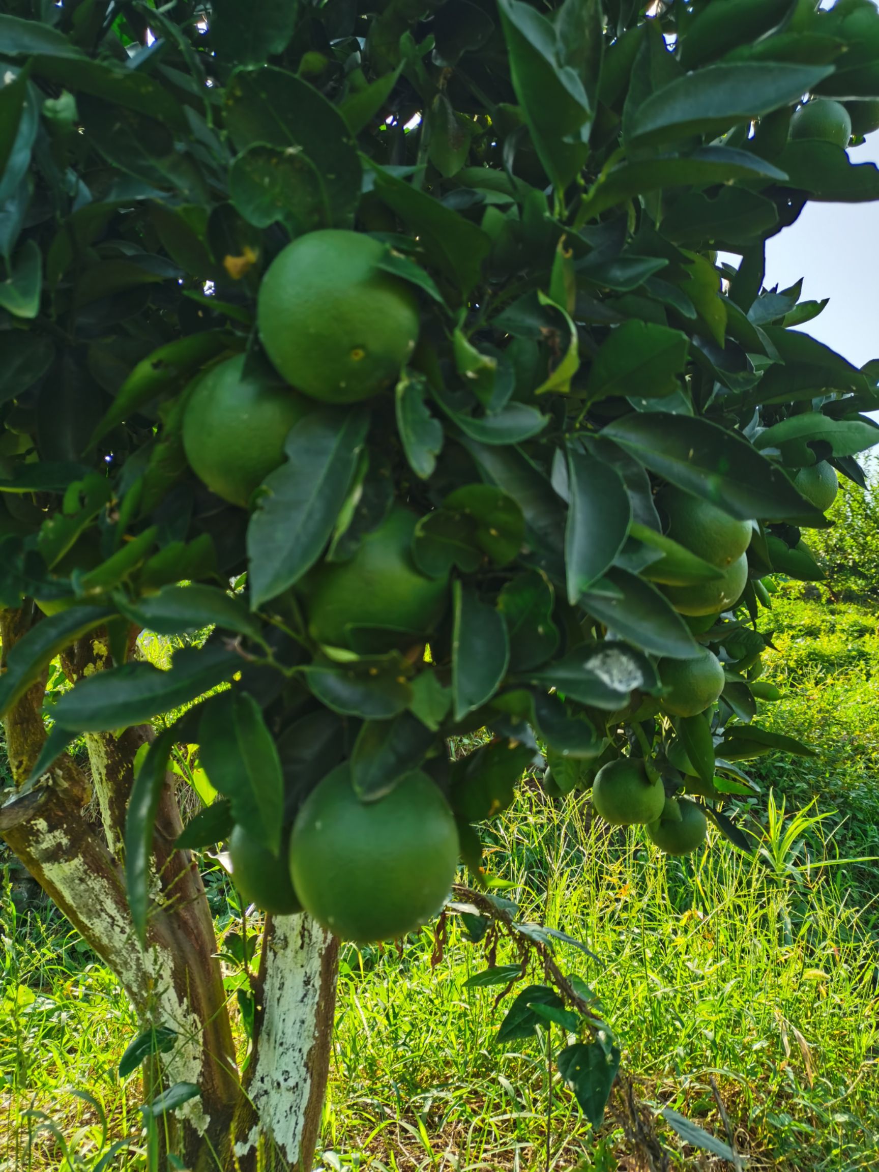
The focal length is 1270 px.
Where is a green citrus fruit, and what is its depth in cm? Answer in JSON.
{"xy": [374, 858], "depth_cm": 51.1}
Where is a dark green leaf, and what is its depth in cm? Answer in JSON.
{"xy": [709, 465], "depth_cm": 57.4}
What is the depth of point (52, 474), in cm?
58.2
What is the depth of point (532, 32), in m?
0.520
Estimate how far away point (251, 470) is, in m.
0.517
